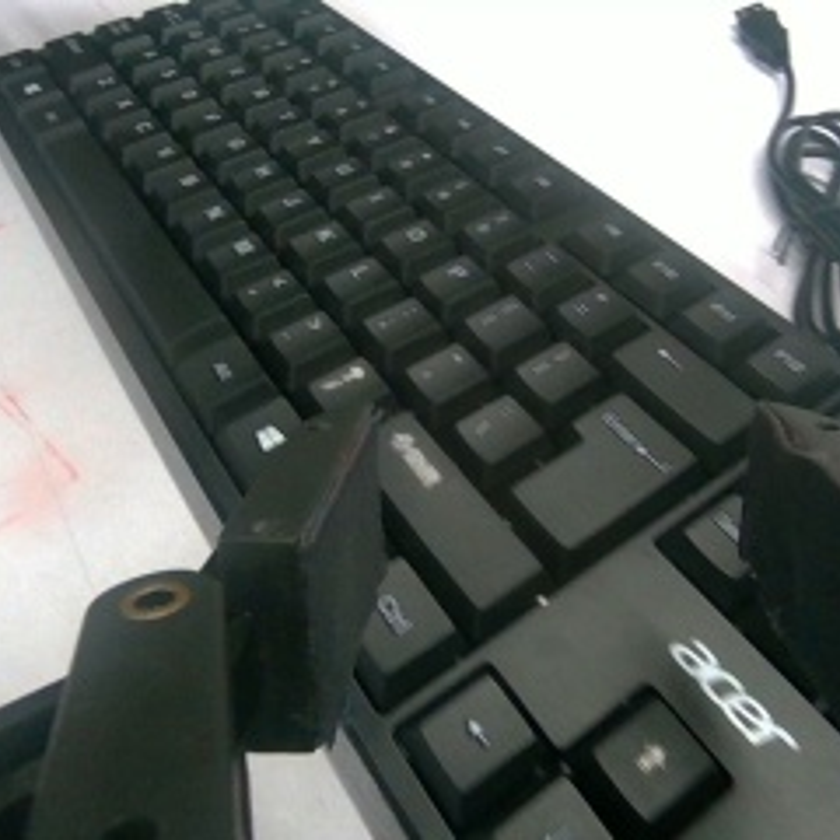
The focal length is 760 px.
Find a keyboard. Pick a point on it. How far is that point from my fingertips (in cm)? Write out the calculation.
Where the fingertips would meet: at (556, 463), depth ≈ 11.2 cm
Keyboard: at (344, 253), depth ≈ 19.1 cm
Ahead = object depth − fingertip depth = 19.1 − 11.2 = 7.9 cm
Right of the fingertips ≈ -4.7 cm
Down from the fingertips ≈ -4.8 cm
Distance = √(ahead² + right² + down²) = √(7.9² + (-4.7)² + (-4.8)²) = 10.4 cm
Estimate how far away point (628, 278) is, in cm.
18.3
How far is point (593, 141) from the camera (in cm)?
26.5
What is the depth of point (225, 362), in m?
0.169
